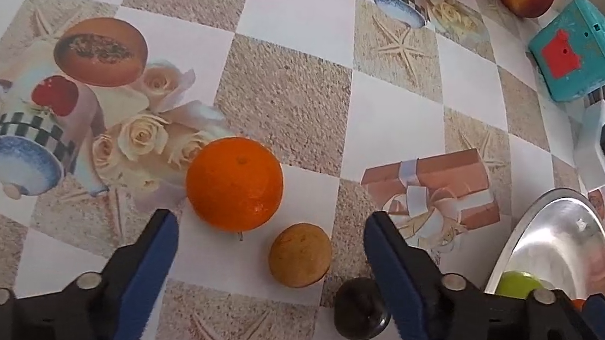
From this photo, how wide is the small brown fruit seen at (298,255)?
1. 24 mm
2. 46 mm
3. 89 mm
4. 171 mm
1
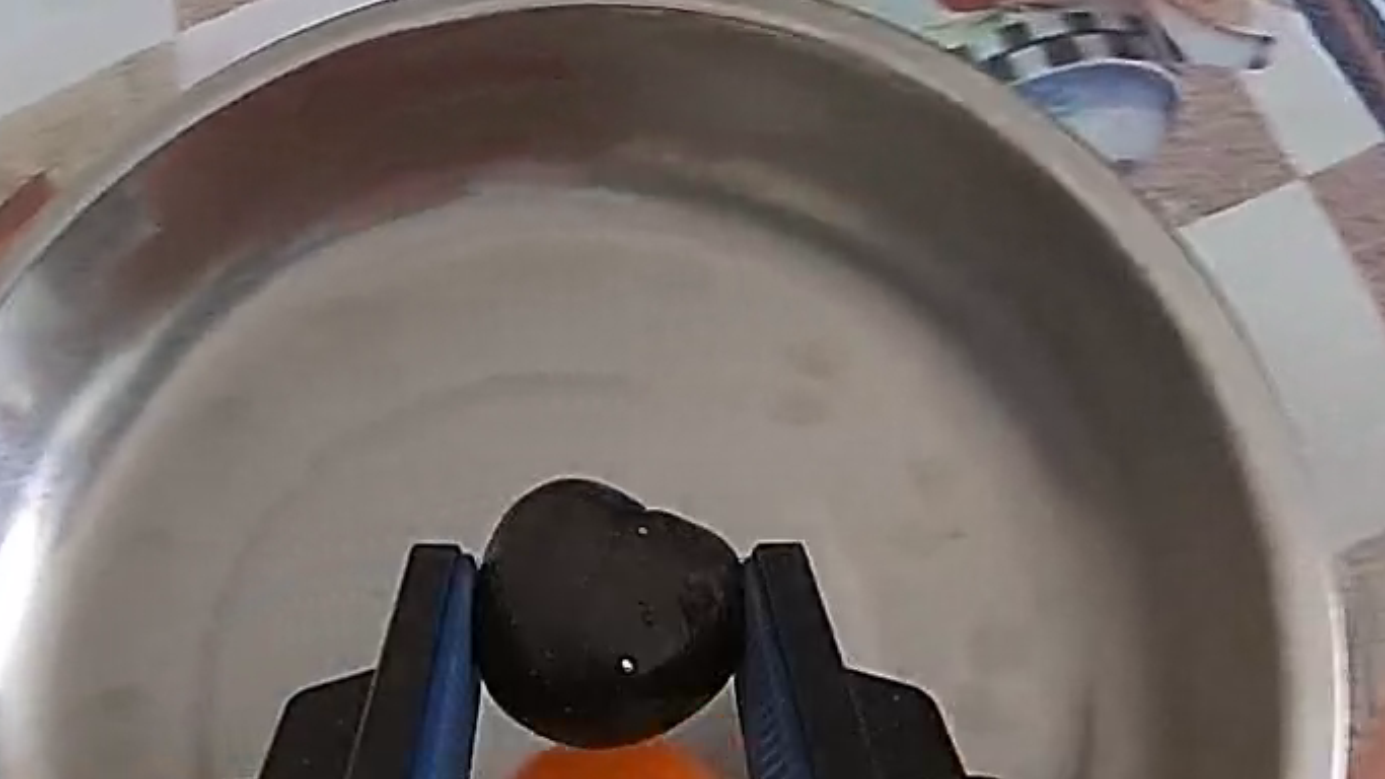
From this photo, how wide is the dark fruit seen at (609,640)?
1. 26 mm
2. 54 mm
1
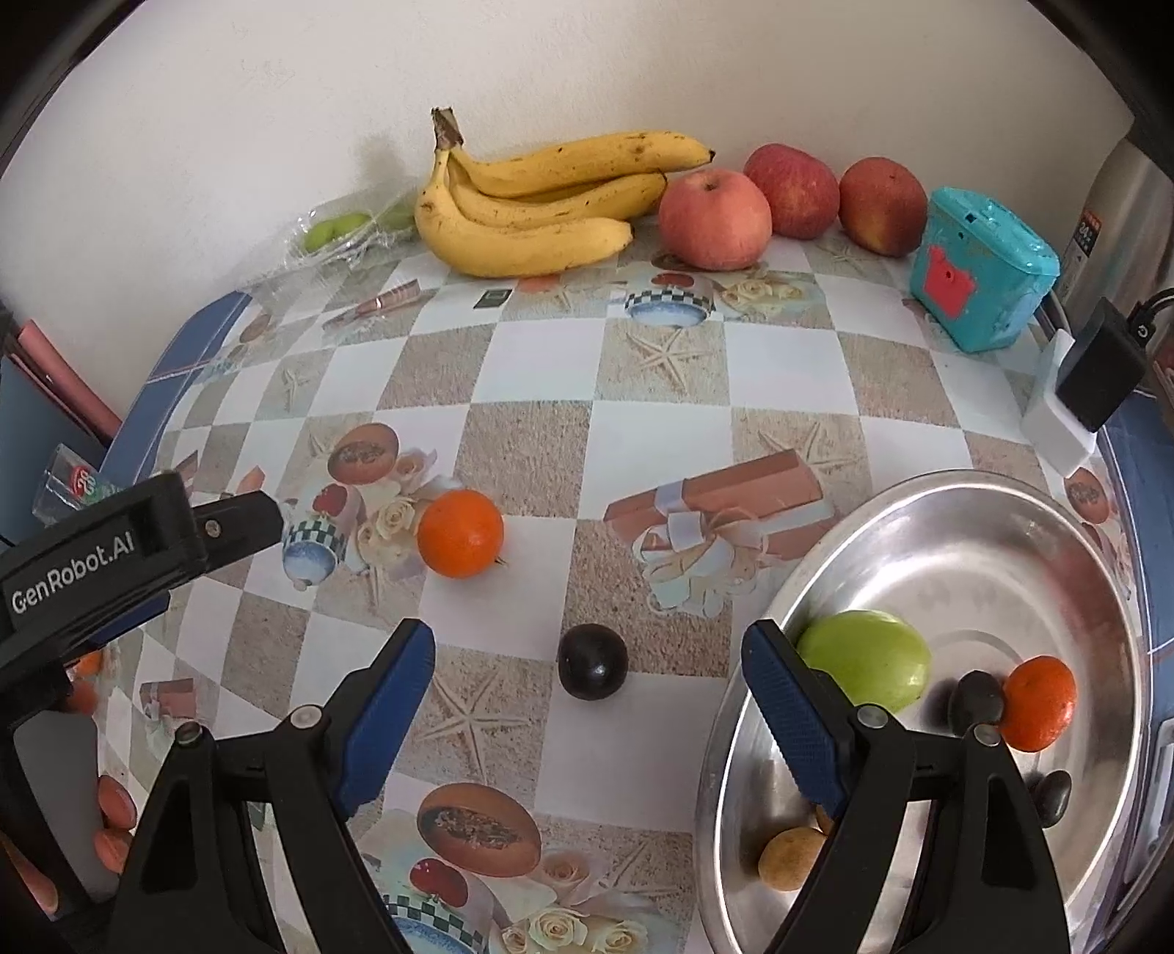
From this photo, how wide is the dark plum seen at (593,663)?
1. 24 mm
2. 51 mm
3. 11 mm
1
